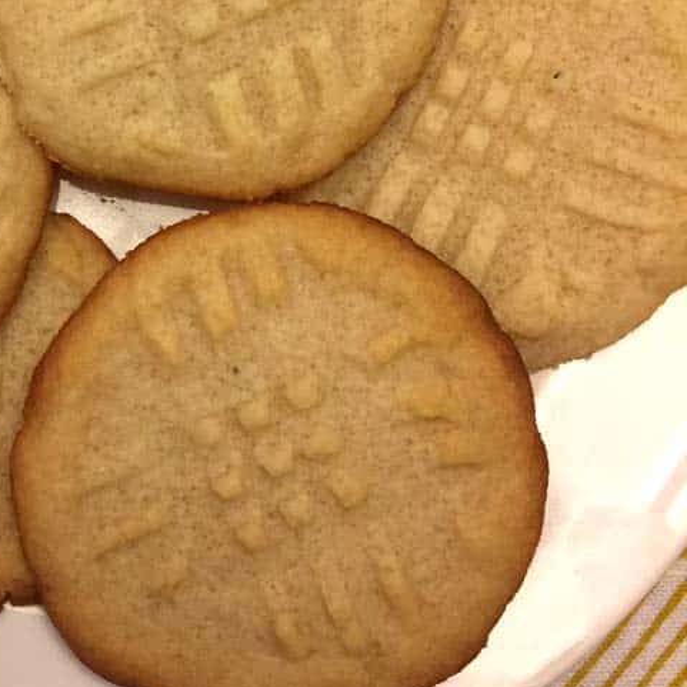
Measured from the camera, the cookie near [277, 470] is 10.1 inches away.
